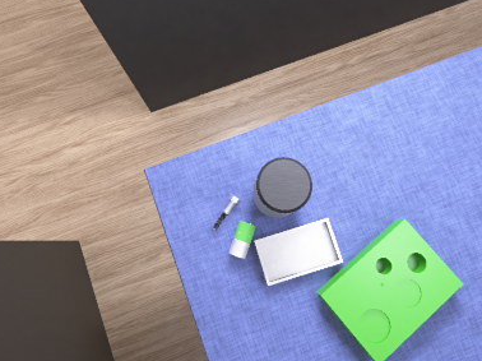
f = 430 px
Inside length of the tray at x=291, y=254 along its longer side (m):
0.108
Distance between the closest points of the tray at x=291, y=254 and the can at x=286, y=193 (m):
0.021
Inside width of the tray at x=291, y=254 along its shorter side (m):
0.059
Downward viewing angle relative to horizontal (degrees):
82
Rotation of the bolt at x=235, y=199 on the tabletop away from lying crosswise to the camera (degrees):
55
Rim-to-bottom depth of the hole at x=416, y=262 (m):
0.026
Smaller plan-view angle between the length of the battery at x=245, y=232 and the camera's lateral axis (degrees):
71
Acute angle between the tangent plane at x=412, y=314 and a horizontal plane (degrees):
1
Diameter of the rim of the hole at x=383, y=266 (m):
0.024
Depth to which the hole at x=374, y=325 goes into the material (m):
0.004
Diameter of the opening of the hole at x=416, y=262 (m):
0.028
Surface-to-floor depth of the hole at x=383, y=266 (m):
0.026
